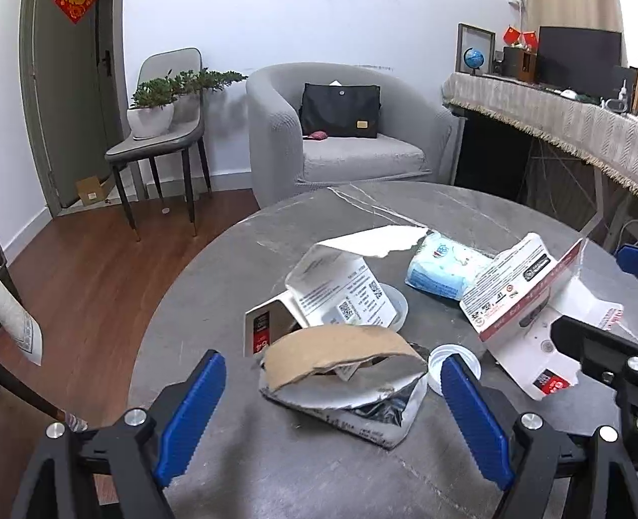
Given 20in, is the spot at pixel column 422, row 254 nearer the camera than that? Answer yes or no.
Answer: yes
Given 3in, is the spot at pixel column 511, row 315 nearer the camera than that? Answer yes or no.
Answer: no
Given 33in, is the spot at pixel column 311, row 74 nearer the camera than that? Answer yes or no.
Answer: no
Given 5in, is the spot at pixel column 253, row 358 nearer the camera than that? Answer yes or no.
Answer: no
